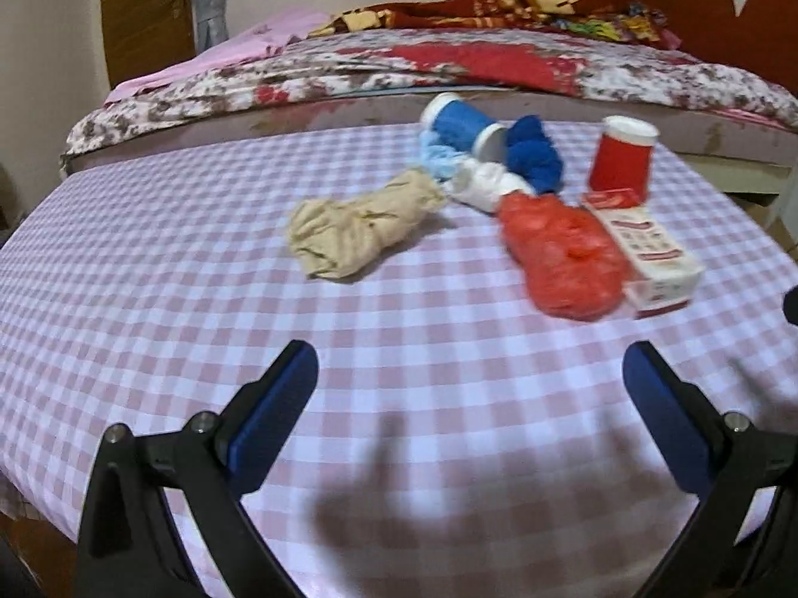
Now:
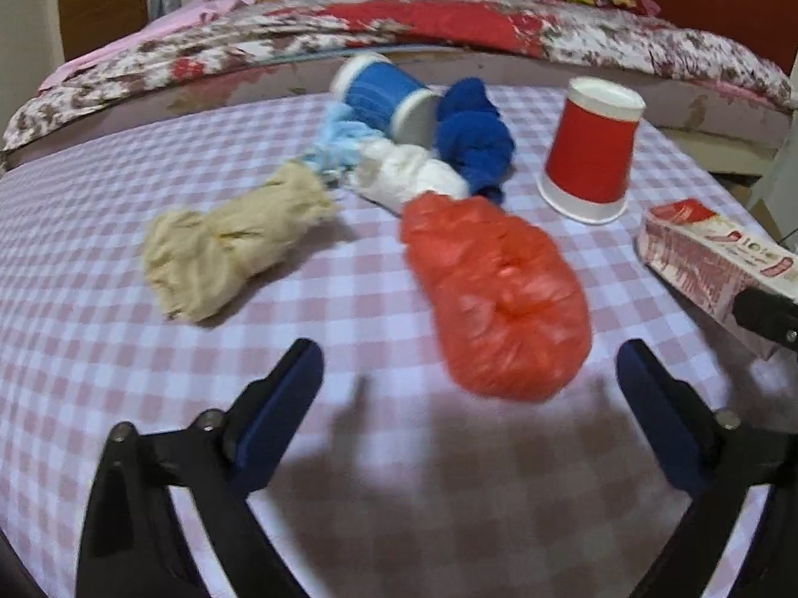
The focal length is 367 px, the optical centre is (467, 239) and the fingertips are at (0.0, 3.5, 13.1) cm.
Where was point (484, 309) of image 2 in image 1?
[561, 251]
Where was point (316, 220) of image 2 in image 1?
[432, 210]
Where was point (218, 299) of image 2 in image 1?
[362, 260]
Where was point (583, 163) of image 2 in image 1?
[617, 179]
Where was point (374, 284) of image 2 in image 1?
[474, 254]
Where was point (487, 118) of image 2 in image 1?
[543, 145]
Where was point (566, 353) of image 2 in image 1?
[612, 279]
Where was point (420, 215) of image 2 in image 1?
[513, 202]
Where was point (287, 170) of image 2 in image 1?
[410, 175]
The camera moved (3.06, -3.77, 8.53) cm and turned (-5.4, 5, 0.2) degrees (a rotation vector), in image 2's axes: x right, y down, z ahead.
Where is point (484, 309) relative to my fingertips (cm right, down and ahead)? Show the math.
Same point in image 1: (561, 251)
Lens distortion: small
With the camera's turn undone = (561, 251) rotated by (5.4, -5, -0.2) degrees = (528, 216)
Disparity in y = 216 − 309 = -93 px
Pixels from centre = 216 − 239 = -23 px
Depth = (focal length × move down − pixels from centre × move ahead) ÷ disparity = (367 × (-3.77) − (-23) × 8.53) ÷ (-93) = (-1383.59 − (-196.19)) ÷ (-93) = -1187.4 ÷ (-93) = 12.8 cm
Right of the camera = (x − centre x) × depth ÷ focal length = (484 − 467) × 12.8 ÷ 367 = 0.6 cm
Down from the camera = (y − centre y) × depth ÷ focal length = (309 − 239) × 12.8 ÷ 367 = 2.4 cm
Offset = (right, down, depth) − fingertips = (0.6, 2.4, 12.8) − (0.0, 3.5, 13.1) = (0.6, -1.1, -0.3) cm
Between the fingers? maybe
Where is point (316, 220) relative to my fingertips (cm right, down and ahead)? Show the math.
Same point in image 1: (432, 210)
Lens distortion: too large to triangulate
Estimated depth ≈ 18.2 cm
Right of the camera ≈ -7.9 cm
Down from the camera ≈ -1.0 cm
Offset = (right, down, depth) − fingertips = (-7.9, -1.0, 18.2) − (0.0, 3.5, 13.1) = (-7.9, -4.5, 5.1) cm
Between the fingers? no
